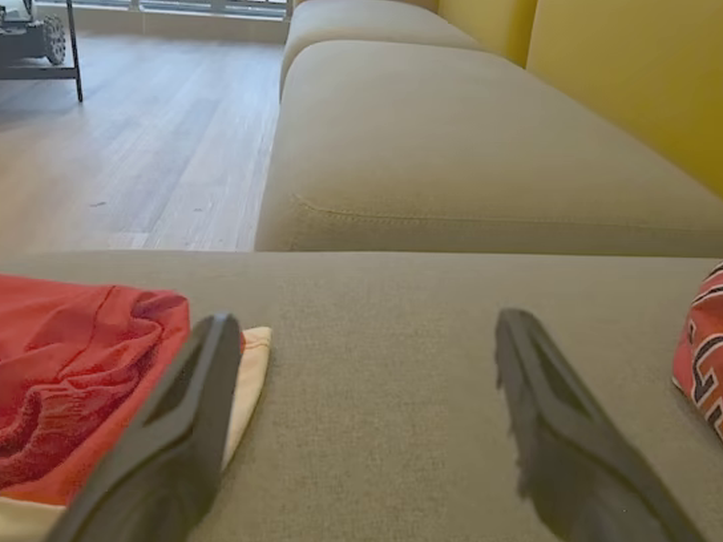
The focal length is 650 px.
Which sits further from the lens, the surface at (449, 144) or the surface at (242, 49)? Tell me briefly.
The surface at (242, 49) lies farther out.
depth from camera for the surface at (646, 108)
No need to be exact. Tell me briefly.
The depth is 1072 mm.
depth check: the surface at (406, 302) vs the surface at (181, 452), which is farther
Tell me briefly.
My answer is the surface at (406, 302).
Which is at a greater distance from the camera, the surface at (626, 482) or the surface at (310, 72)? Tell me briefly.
I'd go with the surface at (310, 72).
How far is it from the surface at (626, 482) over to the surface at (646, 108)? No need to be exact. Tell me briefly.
It's about 1131 mm.
